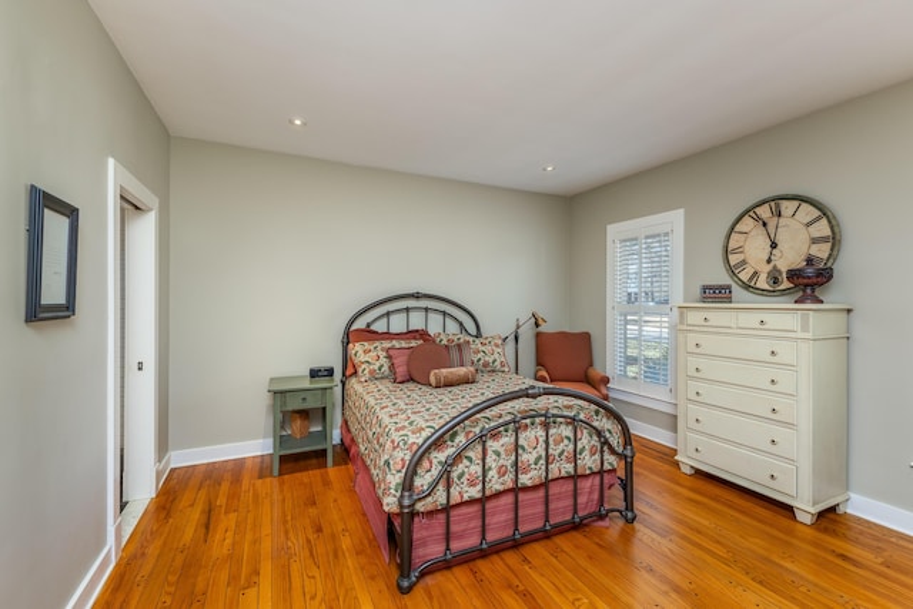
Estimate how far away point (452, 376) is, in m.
3.129
